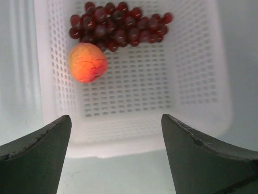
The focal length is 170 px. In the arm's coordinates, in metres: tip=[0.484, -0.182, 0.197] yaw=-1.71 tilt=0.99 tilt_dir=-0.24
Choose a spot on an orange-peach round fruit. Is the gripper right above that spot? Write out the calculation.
Orange-peach round fruit: pixel (87, 62)
Going straight down, the gripper lands at: (103, 118)
Gap right in the image: about -0.029 m
Gap up in the image: about 0.084 m
Image right, in the arm's axes = (cos(yaw), sin(yaw)) = (cos(-1.71), sin(-1.71)) = (-0.139, -0.990)
Image up, in the arm's axes = (-sin(yaw), cos(yaw)) = (0.990, -0.139)
Move = gap right * image right + gap up * image up = -0.029 * (-0.139, -0.990) + 0.084 * (0.990, -0.139) = (0.087, 0.017) m
New position = tip + move = (0.484, -0.182) + (0.087, 0.017) = (0.571, -0.165) m
Length of the move = sqrt(0.087^2 + 0.017^2) = 0.089 m
Lined up (within 0.02 m)? 0.089 >= 0.02, so no
